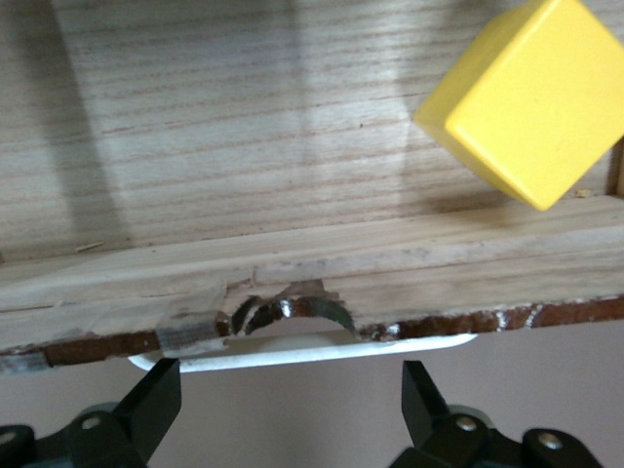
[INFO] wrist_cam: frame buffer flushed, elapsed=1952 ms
<question>Tell me how far it is between the point at (366,110) and the spot located at (302,352). Answer in centimeters. Digits only.</question>
<answer>11.1</answer>
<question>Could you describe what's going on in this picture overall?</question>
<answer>A yellow block rests at the upper right in what looks like a wooden drawer or box with a worn, chipped edge. A white object shows just beyond that edge, against a plain greyish background. Two black gripper fingers reach in from the bottom of the view.</answer>
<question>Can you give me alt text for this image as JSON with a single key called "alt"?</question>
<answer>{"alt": "Yellow block on a pale wooden surface with a chipped edge, with two black gripper fingers below"}</answer>
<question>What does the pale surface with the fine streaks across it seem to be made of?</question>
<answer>It looks like light-coloured wood with visible grain.</answer>
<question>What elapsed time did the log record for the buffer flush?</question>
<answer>1952 ms</answer>
<question>I want the one farther from the camera, the spot located at (302,352) or the point at (228,432).</question>
<answer>point at (228,432)</answer>
<question>depth check: the point at (547,64) beyond the point at (318,135)? Answer yes or no.</question>
<answer>no</answer>
<question>Estimate the distance from the camera to the point at (18,58). Answer in centimeters. Digits only.</question>
<answer>15.9</answer>
